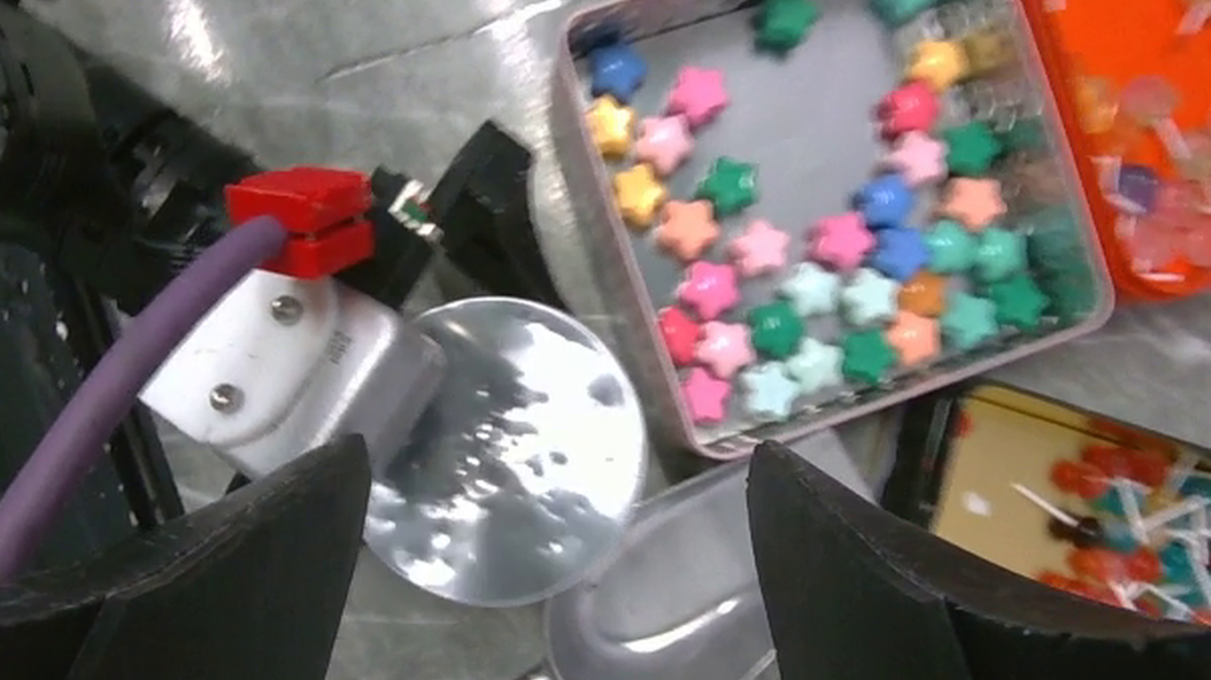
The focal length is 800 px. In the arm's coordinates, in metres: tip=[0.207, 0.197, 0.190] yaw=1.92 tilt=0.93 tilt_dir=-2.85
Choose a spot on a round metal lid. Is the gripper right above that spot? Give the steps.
Round metal lid: pixel (513, 487)
Spot straight below the gripper: (542, 441)
Gap right in the image ≈ -0.009 m
Gap up in the image ≈ -0.013 m
Image right, in the arm's axes = (cos(yaw), sin(yaw)) = (cos(1.92), sin(1.92)) = (-0.342, 0.940)
Image up, in the arm's axes = (-sin(yaw), cos(yaw)) = (-0.940, -0.342)
Move = gap right × image right + gap up × image up = -0.009 × (-0.342, 0.940) + (-0.013) × (-0.940, -0.342) = (0.015, -0.004) m
Goal = tip + move = (0.207, 0.197) + (0.015, -0.004) = (0.222, 0.193) m
Distance to move = √(0.015² + (-0.004)²) = 0.016 m
Lined up (within 0.02 m)? 0.016 < 0.02, so yes
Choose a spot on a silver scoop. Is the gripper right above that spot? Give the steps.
Silver scoop: pixel (656, 638)
Spot straight below the gripper: (542, 441)
Gap right in the image ≈ 0.050 m
Gap up in the image ≈ -0.086 m
Image right, in the arm's axes = (cos(yaw), sin(yaw)) = (cos(1.92), sin(1.92)) = (-0.342, 0.940)
Image up, in the arm's axes = (-sin(yaw), cos(yaw)) = (-0.940, -0.342)
Move = gap right × image right + gap up × image up = 0.050 × (-0.342, 0.940) + (-0.086) × (-0.940, -0.342) = (0.064, 0.076) m
Goal = tip + move = (0.207, 0.197) + (0.064, 0.076) = (0.271, 0.273) m
Distance to move = √(0.064² + 0.076²) = 0.099 m
Lined up (within 0.02 m)? 0.099 ≥ 0.02, so no
